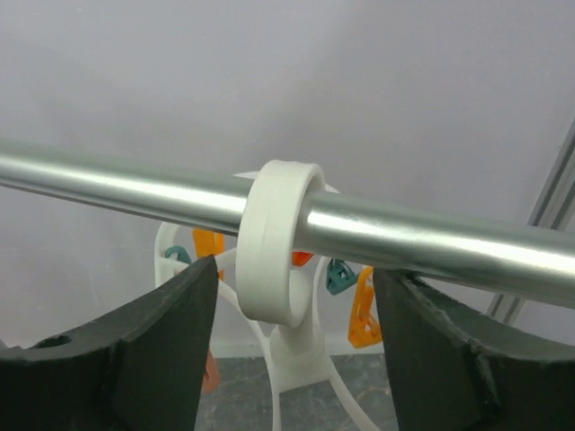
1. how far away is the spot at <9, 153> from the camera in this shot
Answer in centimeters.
16.1
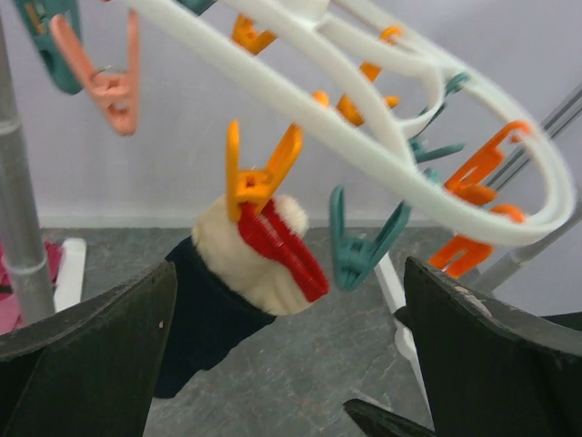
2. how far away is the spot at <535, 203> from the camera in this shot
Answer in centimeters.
76.7
